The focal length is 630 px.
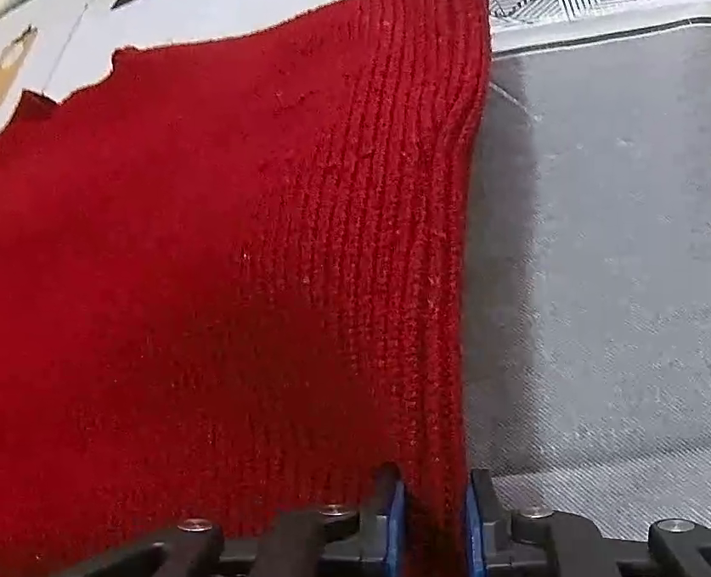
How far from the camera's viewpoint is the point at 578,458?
190mm

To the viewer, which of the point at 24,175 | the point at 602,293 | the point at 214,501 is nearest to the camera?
the point at 214,501

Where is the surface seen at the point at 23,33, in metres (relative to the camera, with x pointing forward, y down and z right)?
(0.570, -0.272, -0.357)

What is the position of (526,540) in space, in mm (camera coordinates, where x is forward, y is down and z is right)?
(93, 40, 27)

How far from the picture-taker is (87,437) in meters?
0.19

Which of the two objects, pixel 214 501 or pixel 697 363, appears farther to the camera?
pixel 697 363

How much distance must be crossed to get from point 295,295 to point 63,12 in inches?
21.58

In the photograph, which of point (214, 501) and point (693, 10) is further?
point (693, 10)

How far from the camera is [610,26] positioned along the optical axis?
10.82 inches

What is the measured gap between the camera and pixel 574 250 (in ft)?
0.74

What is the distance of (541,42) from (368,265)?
0.609ft

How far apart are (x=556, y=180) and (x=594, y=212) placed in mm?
22

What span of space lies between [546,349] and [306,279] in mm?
92

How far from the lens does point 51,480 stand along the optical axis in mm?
191

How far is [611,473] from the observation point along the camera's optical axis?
18.4cm

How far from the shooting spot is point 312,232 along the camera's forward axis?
0.18 metres

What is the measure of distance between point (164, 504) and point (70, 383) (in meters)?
0.06

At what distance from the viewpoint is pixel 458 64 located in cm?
20.4

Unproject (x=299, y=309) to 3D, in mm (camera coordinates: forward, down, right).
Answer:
(172, 5, -15)

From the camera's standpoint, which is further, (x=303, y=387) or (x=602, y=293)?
(x=602, y=293)

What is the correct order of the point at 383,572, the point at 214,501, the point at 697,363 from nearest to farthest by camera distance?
1. the point at 383,572
2. the point at 214,501
3. the point at 697,363

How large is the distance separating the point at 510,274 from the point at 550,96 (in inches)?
3.65

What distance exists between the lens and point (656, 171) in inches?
9.03
